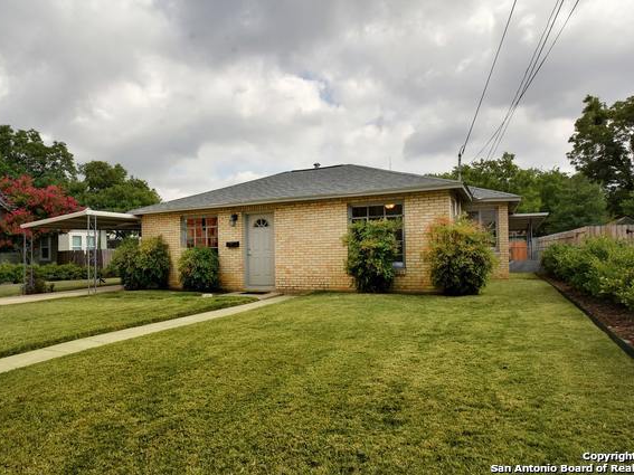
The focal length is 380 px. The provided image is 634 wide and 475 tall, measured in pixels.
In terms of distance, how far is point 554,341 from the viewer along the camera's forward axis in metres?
4.31

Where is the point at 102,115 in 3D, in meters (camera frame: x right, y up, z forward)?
(-9.24, 5.24, 16.11)

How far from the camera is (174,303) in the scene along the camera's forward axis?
8092 millimetres

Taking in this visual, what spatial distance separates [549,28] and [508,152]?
117 ft

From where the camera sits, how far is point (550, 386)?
293 cm

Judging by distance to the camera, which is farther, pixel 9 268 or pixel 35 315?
pixel 9 268

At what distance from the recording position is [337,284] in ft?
32.7

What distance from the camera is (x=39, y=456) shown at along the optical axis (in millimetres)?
2087

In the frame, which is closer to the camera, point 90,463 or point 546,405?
point 90,463

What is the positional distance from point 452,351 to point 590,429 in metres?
1.70

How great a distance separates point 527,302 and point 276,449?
22.6ft

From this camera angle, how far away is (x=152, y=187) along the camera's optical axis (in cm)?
4483

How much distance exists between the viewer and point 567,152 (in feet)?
133

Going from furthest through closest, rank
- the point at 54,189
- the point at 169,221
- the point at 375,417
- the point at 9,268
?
the point at 54,189
the point at 9,268
the point at 169,221
the point at 375,417

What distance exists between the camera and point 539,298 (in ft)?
26.0

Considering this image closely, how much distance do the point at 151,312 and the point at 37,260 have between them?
20494 millimetres

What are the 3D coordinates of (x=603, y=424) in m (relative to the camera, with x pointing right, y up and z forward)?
(1.73, -1.13, 2.31)

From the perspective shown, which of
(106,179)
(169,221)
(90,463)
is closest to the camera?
(90,463)

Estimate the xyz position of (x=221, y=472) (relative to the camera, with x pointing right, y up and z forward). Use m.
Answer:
(-0.48, -1.20, 1.92)

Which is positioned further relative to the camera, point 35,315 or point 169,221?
point 169,221

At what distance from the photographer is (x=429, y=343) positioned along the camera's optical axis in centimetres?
429

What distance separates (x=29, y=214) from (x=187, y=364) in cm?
2067

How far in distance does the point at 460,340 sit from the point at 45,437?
3.95m
